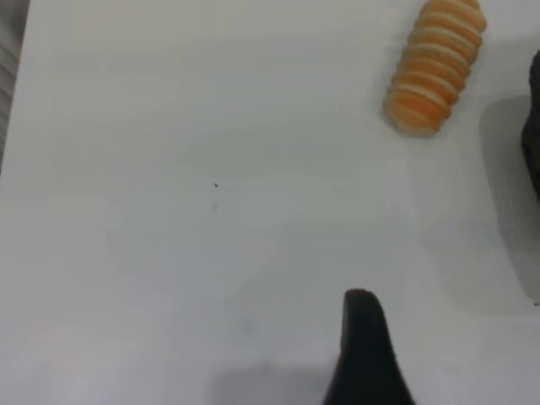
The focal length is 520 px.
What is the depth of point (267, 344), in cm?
44.6
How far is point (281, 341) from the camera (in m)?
0.446
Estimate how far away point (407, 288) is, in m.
0.450
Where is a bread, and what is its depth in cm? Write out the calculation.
Location: (434, 68)
Opposite edges: (403, 51), (467, 77)
Size in pixels = √((467 - 403)² + (77 - 51)²) = 69 px
Real size ≈ 6.3 cm
Depth = focal length · real size / size in pixels = 520 · 6.3 / 69 = 47.5 cm
